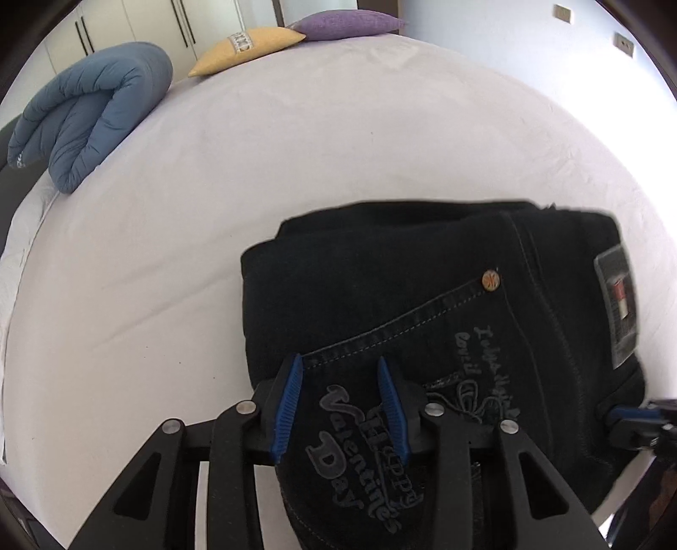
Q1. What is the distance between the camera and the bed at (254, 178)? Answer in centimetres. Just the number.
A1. 27.1

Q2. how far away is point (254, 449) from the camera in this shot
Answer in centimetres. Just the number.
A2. 6.4

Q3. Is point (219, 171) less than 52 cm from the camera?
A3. Yes.

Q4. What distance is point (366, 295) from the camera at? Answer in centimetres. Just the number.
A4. 15.1

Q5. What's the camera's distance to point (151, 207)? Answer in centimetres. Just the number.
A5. 28.7

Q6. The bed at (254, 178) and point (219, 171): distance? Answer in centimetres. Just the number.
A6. 6.7

